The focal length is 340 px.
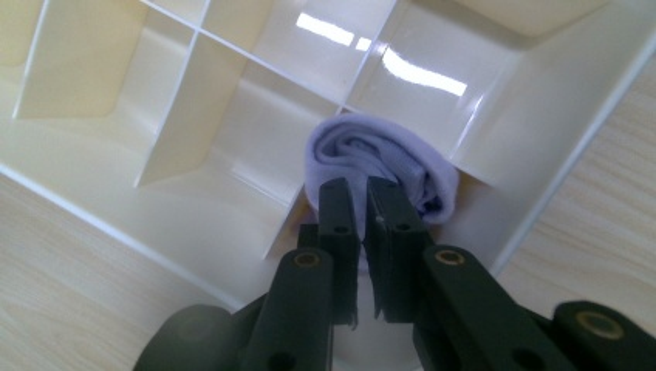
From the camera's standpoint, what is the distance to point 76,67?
0.477 feet

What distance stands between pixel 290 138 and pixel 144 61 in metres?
0.085

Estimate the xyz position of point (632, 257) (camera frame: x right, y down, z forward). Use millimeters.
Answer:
(142, 34, 156)

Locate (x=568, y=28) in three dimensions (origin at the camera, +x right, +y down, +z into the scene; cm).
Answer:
(8.5, -5.5, 11.8)

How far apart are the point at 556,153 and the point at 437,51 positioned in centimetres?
8.4

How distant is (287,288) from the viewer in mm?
61

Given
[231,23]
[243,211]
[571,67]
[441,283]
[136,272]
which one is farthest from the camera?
[136,272]

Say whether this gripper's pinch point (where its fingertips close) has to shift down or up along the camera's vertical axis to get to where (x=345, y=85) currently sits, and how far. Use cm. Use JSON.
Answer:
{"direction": "up", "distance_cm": 5.3}

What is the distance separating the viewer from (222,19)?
12.5 centimetres

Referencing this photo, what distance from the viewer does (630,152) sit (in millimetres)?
148

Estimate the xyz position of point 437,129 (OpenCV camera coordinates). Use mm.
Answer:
(51, -26, 157)

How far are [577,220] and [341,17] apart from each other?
5.72 inches

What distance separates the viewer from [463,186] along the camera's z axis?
0.416ft

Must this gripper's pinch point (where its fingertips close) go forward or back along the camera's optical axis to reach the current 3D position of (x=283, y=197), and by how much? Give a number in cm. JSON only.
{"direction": "forward", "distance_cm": 6.0}

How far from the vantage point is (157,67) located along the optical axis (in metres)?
0.171

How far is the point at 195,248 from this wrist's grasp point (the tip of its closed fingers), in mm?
55

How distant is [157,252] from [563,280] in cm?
17.9

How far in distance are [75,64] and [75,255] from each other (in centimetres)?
11.7

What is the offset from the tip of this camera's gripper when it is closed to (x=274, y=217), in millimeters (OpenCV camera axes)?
(-35, 9, 52)

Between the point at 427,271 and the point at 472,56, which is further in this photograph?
the point at 472,56

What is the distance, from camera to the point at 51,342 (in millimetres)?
211

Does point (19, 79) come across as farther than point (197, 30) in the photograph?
Yes

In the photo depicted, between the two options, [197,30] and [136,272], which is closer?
[197,30]

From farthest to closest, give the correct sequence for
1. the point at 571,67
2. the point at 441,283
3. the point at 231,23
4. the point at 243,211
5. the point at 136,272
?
1. the point at 136,272
2. the point at 243,211
3. the point at 231,23
4. the point at 571,67
5. the point at 441,283

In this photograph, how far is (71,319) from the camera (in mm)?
207

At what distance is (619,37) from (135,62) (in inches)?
7.69

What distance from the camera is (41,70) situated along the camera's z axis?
132 mm
